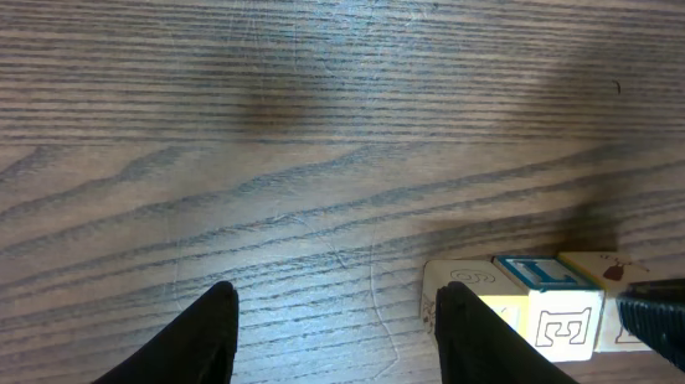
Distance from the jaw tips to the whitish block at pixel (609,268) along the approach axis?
~5.6 cm

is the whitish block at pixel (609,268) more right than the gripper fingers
yes

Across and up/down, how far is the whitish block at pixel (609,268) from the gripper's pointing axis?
right: 11.3 cm, down: 3.8 cm

